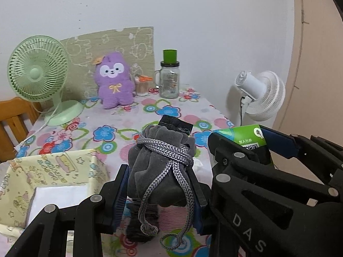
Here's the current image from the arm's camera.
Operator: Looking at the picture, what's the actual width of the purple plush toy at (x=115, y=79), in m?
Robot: 0.132 meters
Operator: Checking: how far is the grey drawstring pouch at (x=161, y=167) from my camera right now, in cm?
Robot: 9.5 centimeters
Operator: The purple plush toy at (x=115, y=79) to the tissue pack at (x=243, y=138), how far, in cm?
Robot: 50.7 centimeters
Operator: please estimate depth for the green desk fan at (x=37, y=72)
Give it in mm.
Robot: 342 millimeters
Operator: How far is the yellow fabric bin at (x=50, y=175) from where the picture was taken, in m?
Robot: 0.254 meters
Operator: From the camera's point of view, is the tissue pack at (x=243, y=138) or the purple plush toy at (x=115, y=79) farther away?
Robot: the purple plush toy
